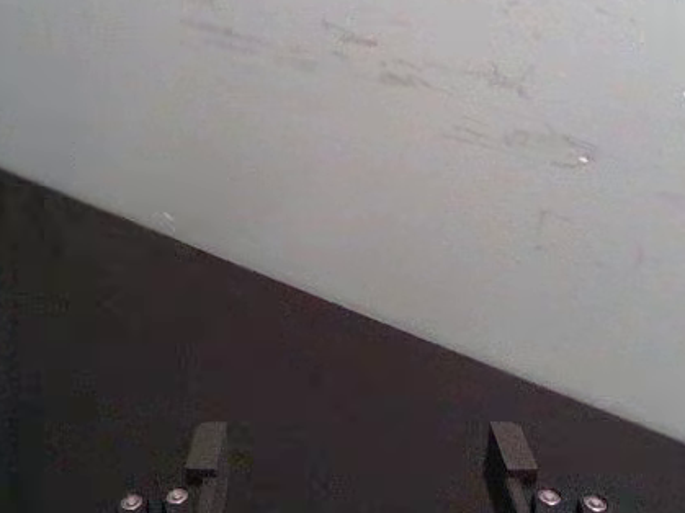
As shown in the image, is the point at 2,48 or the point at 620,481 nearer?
the point at 620,481

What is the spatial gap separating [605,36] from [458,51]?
8.0 cm

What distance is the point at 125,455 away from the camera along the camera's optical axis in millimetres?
306

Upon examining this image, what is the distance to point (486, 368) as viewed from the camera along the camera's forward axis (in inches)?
16.84

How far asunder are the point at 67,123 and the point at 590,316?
15.62 inches

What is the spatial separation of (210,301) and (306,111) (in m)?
0.139

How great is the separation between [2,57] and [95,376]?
28.2cm

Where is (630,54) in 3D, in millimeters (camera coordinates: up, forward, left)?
(110, 347, -156)

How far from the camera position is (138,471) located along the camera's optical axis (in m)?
0.300

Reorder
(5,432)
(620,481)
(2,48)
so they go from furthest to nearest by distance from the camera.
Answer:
1. (2,48)
2. (620,481)
3. (5,432)

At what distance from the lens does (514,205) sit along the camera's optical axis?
1.310 ft

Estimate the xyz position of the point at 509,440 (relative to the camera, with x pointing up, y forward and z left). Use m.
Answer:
(-0.045, 0.158, -0.040)

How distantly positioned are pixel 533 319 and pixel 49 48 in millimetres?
391

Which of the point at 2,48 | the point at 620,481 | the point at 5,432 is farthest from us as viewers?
the point at 2,48

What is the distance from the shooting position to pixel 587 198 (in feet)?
1.262

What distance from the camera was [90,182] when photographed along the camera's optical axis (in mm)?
493

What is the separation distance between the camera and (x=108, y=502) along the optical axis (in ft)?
0.933

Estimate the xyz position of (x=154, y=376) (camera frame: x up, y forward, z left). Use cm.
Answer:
(-6.6, 35.2, 10.3)

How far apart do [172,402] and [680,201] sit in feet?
1.000

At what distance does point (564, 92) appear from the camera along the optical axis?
0.365m

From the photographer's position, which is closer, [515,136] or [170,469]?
[170,469]

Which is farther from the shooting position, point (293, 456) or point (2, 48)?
point (2, 48)

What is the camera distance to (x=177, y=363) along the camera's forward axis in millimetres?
365
